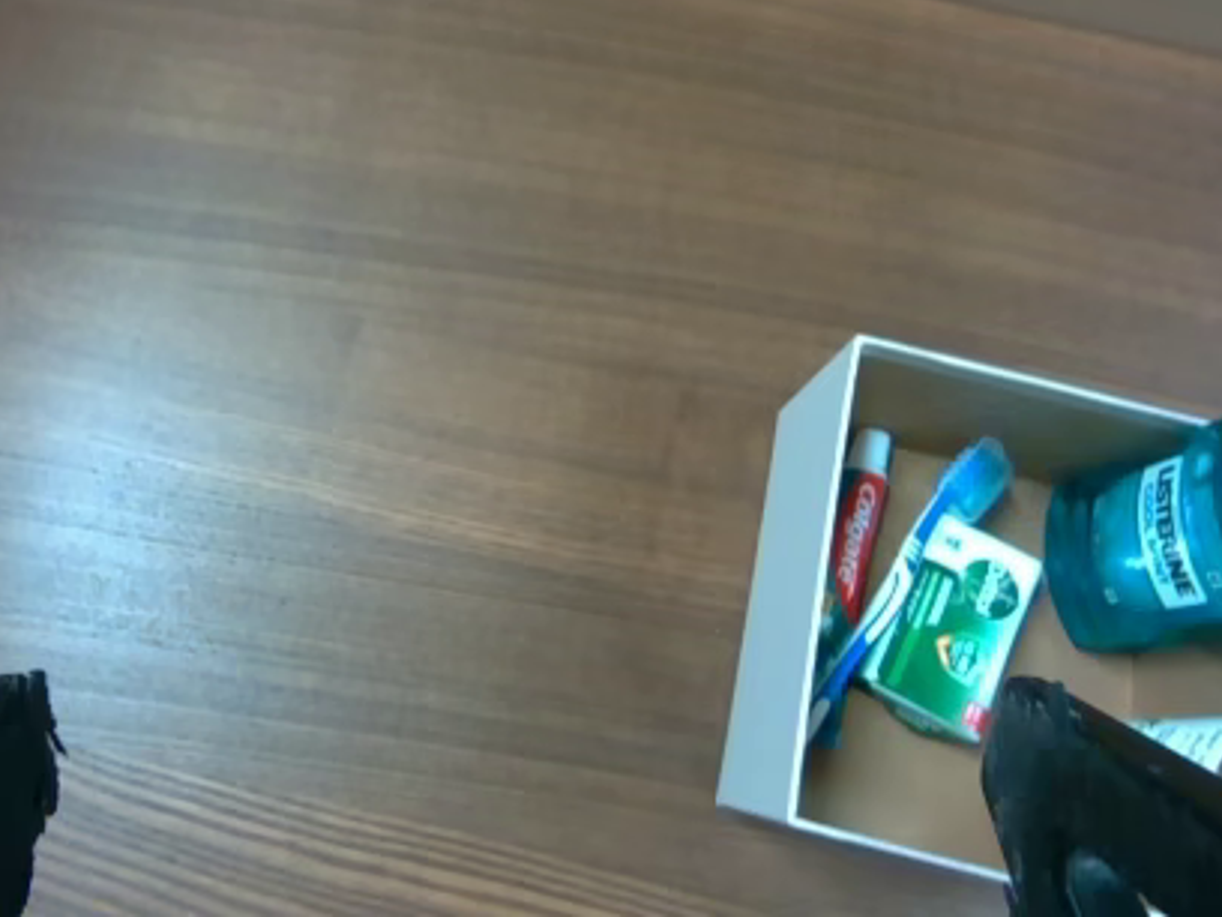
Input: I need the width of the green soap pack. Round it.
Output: About 2 inches
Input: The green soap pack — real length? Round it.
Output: About 4 inches
